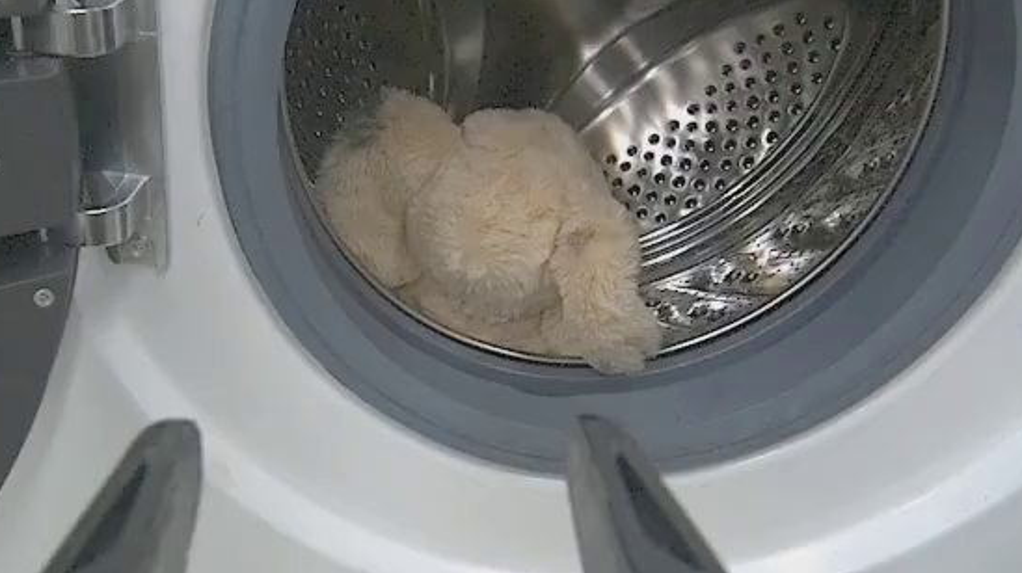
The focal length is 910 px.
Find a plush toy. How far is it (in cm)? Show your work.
Location: (483, 224)
Opposite edges: (471, 335), (526, 113)
Span in the image = √((526 - 471)² + (335 - 113)²) = 229 px
True span ≈ 12.5 cm
Depth = focal length × true span / span in the image = 910 × 12.5 / 229 = 49.7 cm
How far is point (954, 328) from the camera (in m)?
0.40
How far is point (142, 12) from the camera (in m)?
0.35
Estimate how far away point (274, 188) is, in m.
0.39
